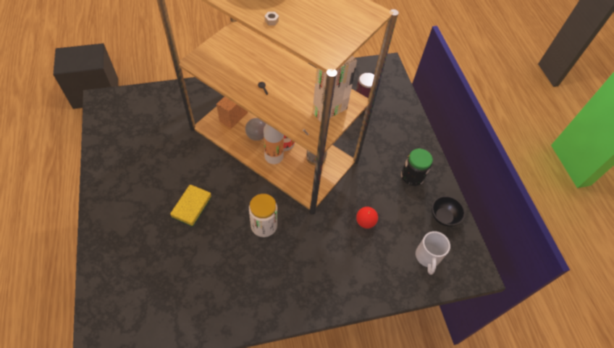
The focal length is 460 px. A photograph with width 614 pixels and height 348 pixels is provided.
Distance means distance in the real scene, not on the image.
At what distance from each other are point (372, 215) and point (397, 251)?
127 mm

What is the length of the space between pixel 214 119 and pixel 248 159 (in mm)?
198

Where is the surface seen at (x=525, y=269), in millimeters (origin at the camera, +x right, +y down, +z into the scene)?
(660, 288, 1387)

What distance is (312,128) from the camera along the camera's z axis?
118.1 centimetres

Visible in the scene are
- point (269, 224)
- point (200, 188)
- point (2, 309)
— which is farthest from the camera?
point (2, 309)

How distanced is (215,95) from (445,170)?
82.6cm

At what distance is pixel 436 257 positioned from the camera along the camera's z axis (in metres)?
1.25

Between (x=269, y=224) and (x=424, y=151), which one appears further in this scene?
(x=424, y=151)

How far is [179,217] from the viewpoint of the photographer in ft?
4.36

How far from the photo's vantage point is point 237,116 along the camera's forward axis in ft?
4.96

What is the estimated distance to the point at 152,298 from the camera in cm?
122.3

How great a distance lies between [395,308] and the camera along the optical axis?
124.4cm

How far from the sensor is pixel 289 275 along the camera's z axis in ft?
4.19

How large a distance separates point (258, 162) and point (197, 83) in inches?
16.07

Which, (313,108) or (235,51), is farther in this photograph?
(235,51)

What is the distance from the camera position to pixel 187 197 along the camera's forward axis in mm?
1363

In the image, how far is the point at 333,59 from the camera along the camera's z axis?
914 millimetres

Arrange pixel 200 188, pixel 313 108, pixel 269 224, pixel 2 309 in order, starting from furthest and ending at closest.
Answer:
pixel 2 309 > pixel 200 188 > pixel 269 224 > pixel 313 108

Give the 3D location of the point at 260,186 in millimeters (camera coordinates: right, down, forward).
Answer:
(-145, 39, 1425)

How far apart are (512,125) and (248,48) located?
6.245ft

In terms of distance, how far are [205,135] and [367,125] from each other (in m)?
0.54

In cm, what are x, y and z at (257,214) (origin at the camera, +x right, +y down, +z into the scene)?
(-13.3, 10.9, 122.8)
